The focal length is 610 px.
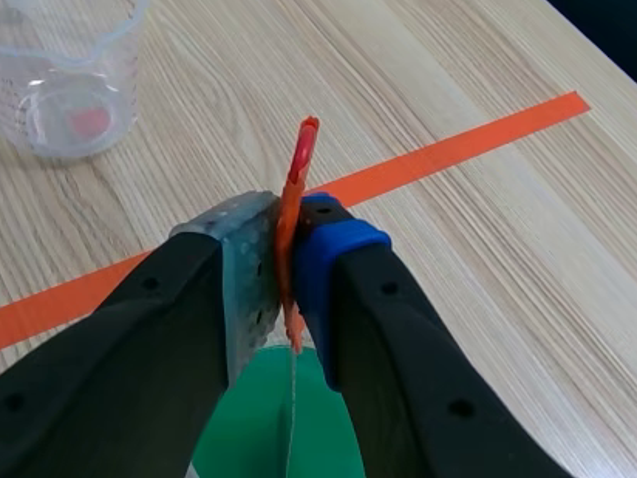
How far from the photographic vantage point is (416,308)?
0.278ft

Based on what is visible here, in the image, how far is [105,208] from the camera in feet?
1.05

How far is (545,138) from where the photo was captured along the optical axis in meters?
0.41

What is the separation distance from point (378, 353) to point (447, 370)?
0.01m

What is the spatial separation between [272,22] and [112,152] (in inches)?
6.21

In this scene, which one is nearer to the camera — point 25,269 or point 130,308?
point 130,308

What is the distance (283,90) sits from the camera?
39.1 cm

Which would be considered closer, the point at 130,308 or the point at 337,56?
the point at 130,308

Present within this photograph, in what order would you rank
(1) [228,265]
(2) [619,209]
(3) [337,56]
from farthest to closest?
1. (3) [337,56]
2. (2) [619,209]
3. (1) [228,265]

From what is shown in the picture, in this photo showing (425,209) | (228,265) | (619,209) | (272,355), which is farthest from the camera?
(619,209)

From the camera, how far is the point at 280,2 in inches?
17.23

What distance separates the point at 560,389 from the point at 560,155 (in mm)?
169

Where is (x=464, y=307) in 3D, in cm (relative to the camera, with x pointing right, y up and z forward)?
(7.9, -3.7, 32.8)

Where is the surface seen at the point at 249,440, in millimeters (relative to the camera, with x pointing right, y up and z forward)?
(-28, -82, 253)

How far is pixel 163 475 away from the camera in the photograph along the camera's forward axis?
0.291 ft

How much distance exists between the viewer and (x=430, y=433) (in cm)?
6.1

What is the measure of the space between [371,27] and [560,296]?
236 mm

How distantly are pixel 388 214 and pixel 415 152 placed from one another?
55 millimetres

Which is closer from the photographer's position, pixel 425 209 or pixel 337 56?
pixel 425 209

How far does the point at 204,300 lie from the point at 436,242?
26.6 centimetres

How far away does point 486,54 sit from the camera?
450mm

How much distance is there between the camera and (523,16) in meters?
0.49

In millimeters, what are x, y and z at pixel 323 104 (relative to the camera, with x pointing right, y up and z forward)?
(4, 88, 391)
